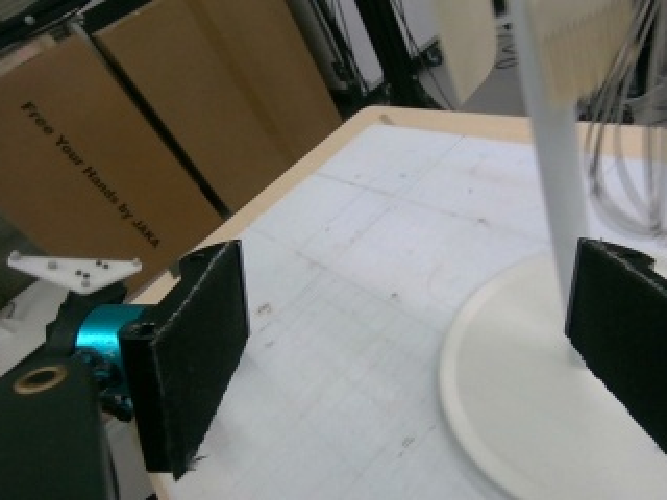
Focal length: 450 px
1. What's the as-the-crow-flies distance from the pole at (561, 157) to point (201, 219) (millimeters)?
~2051 millimeters
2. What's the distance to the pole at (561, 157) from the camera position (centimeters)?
That's 19.6 centimeters.
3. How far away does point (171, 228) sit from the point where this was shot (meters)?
2.061 meters from the camera.
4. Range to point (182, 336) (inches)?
Close to 3.0 inches.
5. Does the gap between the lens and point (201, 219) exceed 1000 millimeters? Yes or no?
Yes
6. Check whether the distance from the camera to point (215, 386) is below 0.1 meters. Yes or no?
Yes
